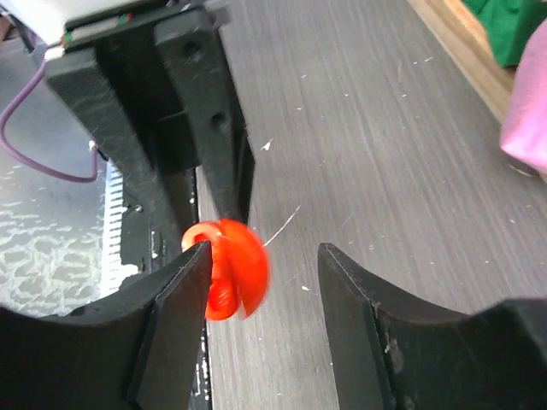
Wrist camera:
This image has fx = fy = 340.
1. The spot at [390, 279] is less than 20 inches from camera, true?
yes
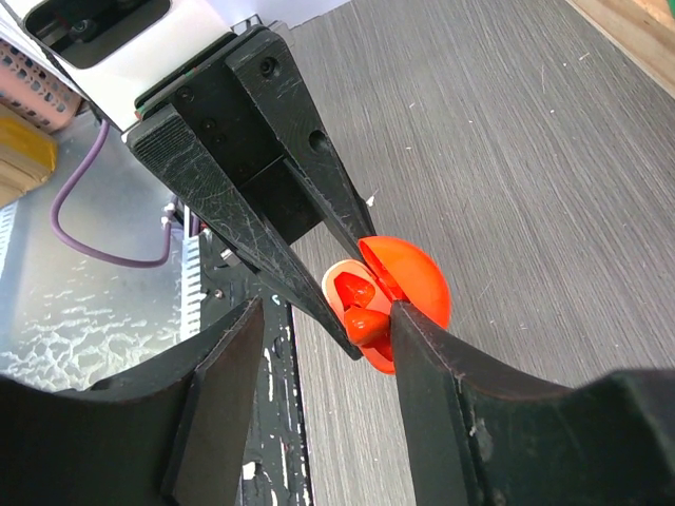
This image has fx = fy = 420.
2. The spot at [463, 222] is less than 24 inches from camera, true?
yes
